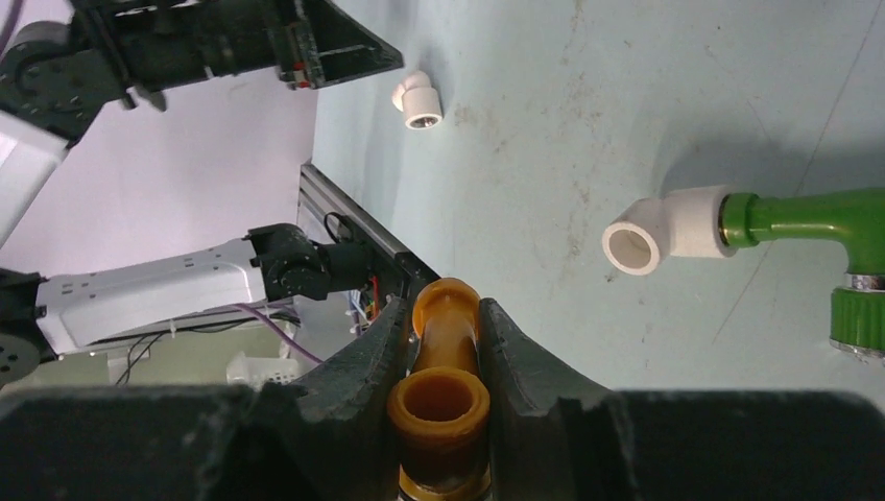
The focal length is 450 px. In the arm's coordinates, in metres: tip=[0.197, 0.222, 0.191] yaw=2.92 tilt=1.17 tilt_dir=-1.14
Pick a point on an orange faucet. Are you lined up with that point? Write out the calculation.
Orange faucet: pixel (443, 402)
Going straight down, the gripper lands at: (448, 304)
Offset right in the image ≈ 0.040 m
Offset up in the image ≈ -0.014 m
Image right, in the arm's axes = (cos(yaw), sin(yaw)) = (cos(2.92), sin(2.92)) = (-0.976, 0.220)
Image up, in the arm's axes = (-sin(yaw), cos(yaw)) = (-0.220, -0.976)
Move = offset right · image right + offset up · image up = 0.040 · (-0.976, 0.220) + (-0.014) · (-0.220, -0.976) = (-0.036, 0.022) m
Goal = tip + move = (0.197, 0.222) + (-0.036, 0.022) = (0.161, 0.244) m
Length of the move = √((-0.036)² + 0.022²) = 0.042 m
Lined up (within 0.02 m)? 0.042 ≥ 0.02, so no
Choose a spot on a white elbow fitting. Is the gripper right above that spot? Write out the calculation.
White elbow fitting: pixel (664, 230)
Going straight down, the gripper lands at: (448, 304)
Offset right in the image ≈ -0.006 m, after correcting for the viewing angle (in raw pixels, the point is right of the landing spot)
Offset up in the image ≈ 0.022 m
Image right, in the arm's axes = (cos(yaw), sin(yaw)) = (cos(2.92), sin(2.92)) = (-0.976, 0.220)
Image up, in the arm's axes = (-sin(yaw), cos(yaw)) = (-0.220, -0.976)
Move = offset right · image right + offset up · image up = -0.006 · (-0.976, 0.220) + 0.022 · (-0.220, -0.976) = (0.001, -0.023) m
Goal = tip + move = (0.197, 0.222) + (0.001, -0.023) = (0.198, 0.199) m
Length of the move = √(0.001² + (-0.023)²) = 0.023 m
Lined up (within 0.02 m)? 0.023 ≥ 0.02, so no
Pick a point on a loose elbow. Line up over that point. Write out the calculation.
Loose elbow: pixel (417, 101)
Going straight down, the gripper lands at: (448, 304)
Offset right in the image ≈ -0.266 m
Offset up in the image ≈ 0.146 m
Image right, in the arm's axes = (cos(yaw), sin(yaw)) = (cos(2.92), sin(2.92)) = (-0.976, 0.220)
Image up, in the arm's axes = (-sin(yaw), cos(yaw)) = (-0.220, -0.976)
Move = offset right · image right + offset up · image up = -0.266 · (-0.976, 0.220) + 0.146 · (-0.220, -0.976) = (0.227, -0.201) m
Goal = tip + move = (0.197, 0.222) + (0.227, -0.201) = (0.424, 0.021) m
Length of the move = √(0.227² + (-0.201)²) = 0.303 m
Lined up to begin with (within 0.02 m)? 0.303 ≥ 0.02, so no
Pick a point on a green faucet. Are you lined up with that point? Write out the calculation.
Green faucet: pixel (814, 221)
Going straight down, the gripper lands at: (448, 304)
Offset right in the image ≈ 0.053 m
Offset up in the image ≈ 0.026 m
Image right, in the arm's axes = (cos(yaw), sin(yaw)) = (cos(2.92), sin(2.92)) = (-0.976, 0.220)
Image up, in the arm's axes = (-sin(yaw), cos(yaw)) = (-0.220, -0.976)
Move = offset right · image right + offset up · image up = 0.053 · (-0.976, 0.220) + 0.026 · (-0.220, -0.976) = (-0.057, -0.014) m
Goal = tip + move = (0.197, 0.222) + (-0.057, -0.014) = (0.140, 0.208) m
Length of the move = √((-0.057)² + (-0.014)²) = 0.059 m
Lined up (within 0.02 m)? 0.059 ≥ 0.02, so no
